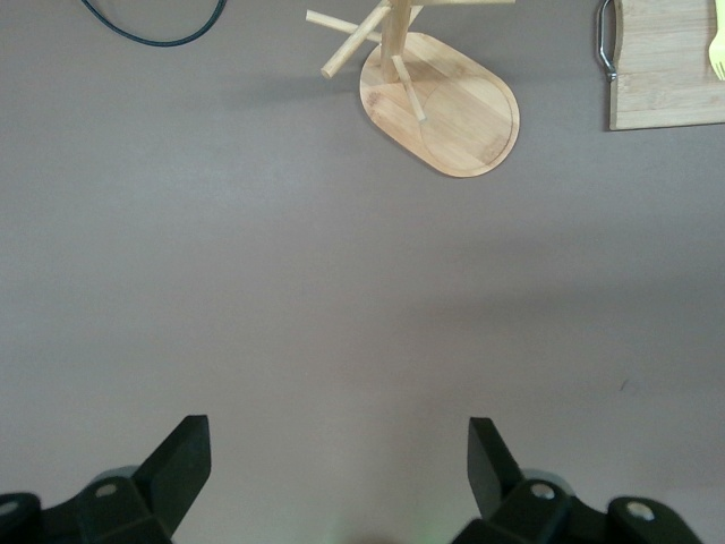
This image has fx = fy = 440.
Could you estimate how far pixel (325, 424) is from the camera? Measure in cm. 65 centimetres
Can you tell how far the mug tree is from the camera? Measure in cm. 56 centimetres
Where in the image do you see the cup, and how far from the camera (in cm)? can't see any cup
